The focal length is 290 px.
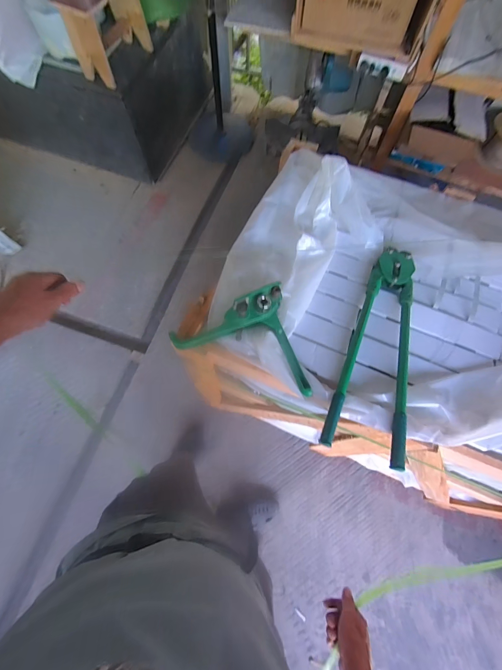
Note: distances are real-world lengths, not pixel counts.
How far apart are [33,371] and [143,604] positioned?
161.9 cm

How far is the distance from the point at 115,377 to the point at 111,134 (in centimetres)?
128.6

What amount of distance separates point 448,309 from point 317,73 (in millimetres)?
1623

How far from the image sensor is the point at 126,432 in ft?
5.016

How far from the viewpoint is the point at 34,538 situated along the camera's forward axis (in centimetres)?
130.5

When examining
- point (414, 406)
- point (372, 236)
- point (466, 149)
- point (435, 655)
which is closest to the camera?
point (414, 406)

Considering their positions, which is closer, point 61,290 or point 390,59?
point 61,290

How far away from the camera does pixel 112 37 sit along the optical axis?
1.397 meters

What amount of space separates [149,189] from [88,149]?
0.410 metres

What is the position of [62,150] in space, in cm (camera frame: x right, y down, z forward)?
(-118.0, -115.3, 184.4)

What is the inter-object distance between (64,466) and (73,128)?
1.768m

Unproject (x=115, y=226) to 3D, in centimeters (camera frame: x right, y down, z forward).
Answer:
(-78.2, -62.6, 169.8)

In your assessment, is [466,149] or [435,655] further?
[466,149]

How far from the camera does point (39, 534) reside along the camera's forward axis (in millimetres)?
1316

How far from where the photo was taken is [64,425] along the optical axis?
146.5cm

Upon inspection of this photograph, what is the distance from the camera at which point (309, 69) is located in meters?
1.619

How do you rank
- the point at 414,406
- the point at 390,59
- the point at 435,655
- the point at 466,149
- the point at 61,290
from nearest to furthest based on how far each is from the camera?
the point at 61,290
the point at 414,406
the point at 435,655
the point at 390,59
the point at 466,149

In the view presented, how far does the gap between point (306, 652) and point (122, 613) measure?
1371 millimetres

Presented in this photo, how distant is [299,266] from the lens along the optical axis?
0.720 m

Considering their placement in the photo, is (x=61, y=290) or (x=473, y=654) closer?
(x=61, y=290)

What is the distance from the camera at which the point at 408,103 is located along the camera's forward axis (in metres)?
1.419

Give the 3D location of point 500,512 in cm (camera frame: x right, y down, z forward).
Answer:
(76.4, 54.3, 90.0)

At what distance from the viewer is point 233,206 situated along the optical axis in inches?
72.84
